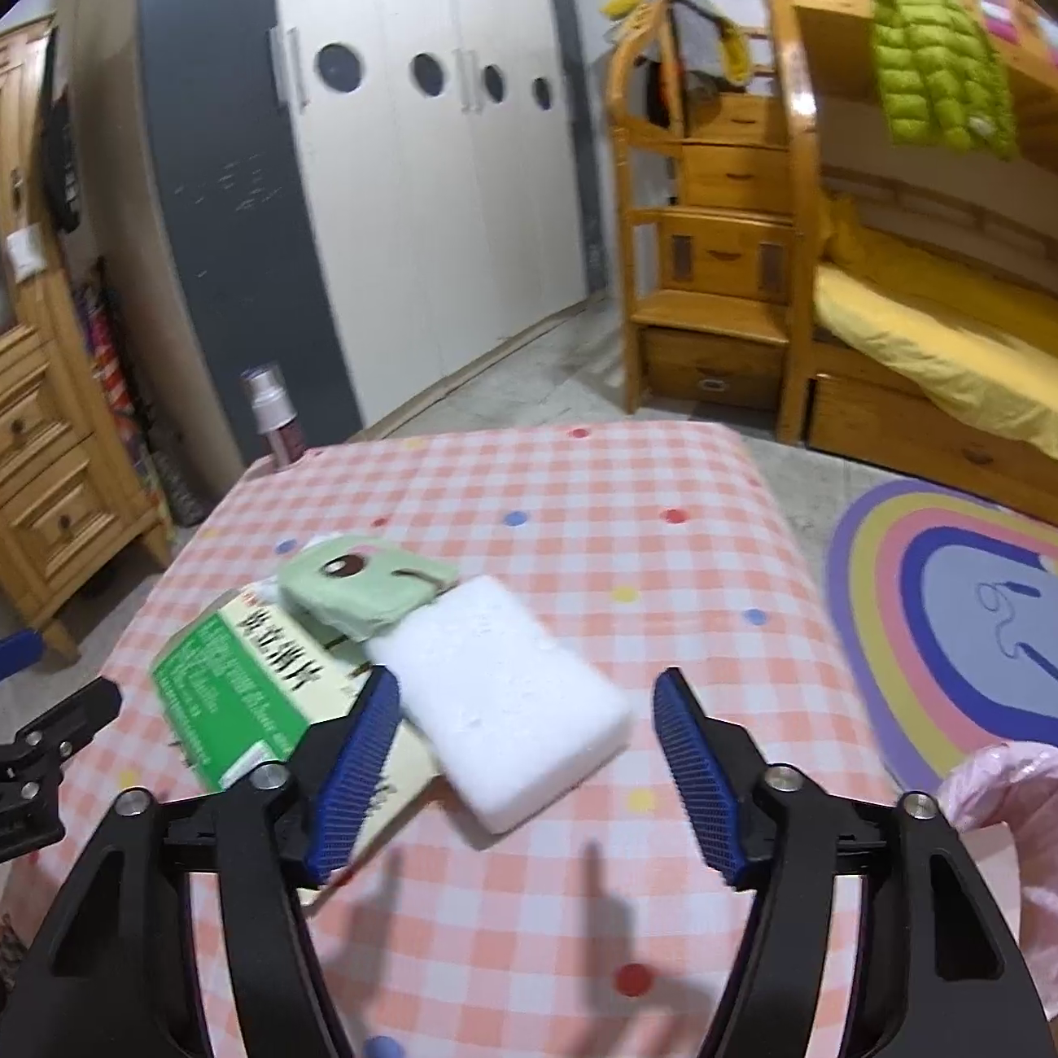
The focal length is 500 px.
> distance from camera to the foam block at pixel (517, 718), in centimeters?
17.2
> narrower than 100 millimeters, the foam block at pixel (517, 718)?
Yes
